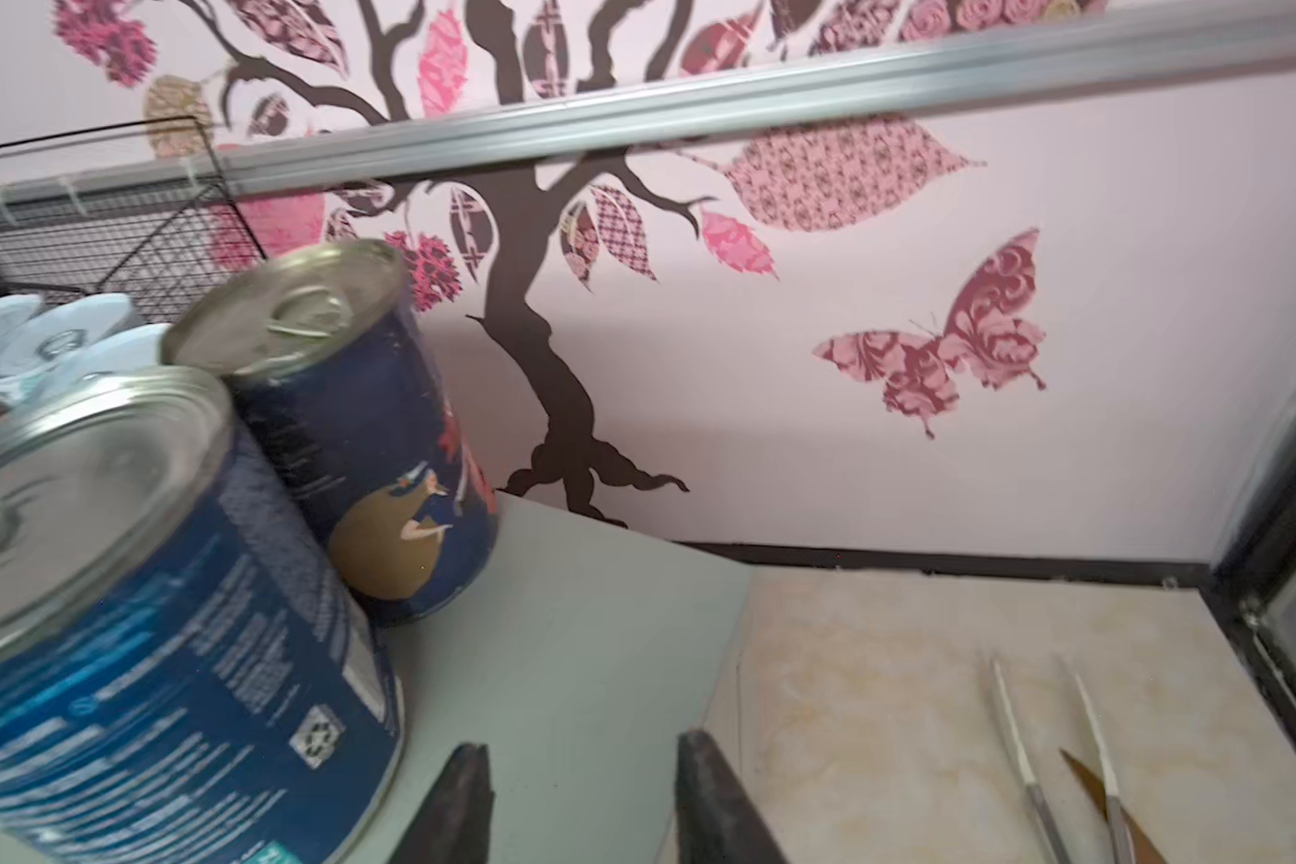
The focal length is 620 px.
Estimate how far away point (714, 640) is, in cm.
19.7
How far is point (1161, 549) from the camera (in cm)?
57.8
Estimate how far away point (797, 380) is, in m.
0.564
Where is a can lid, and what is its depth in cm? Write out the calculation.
Location: (302, 302)
Opposite edges: (163, 354), (403, 273)
Span in the image = sqrt((403 - 163)**2 + (354 - 273)**2) = 253 px
Physical span ~ 7.1 cm
Distance = focal length * physical span / span in the image = 620 * 7.1 / 253 = 17.4 cm
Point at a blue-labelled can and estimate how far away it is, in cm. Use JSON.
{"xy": [81, 632], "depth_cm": 10.7}
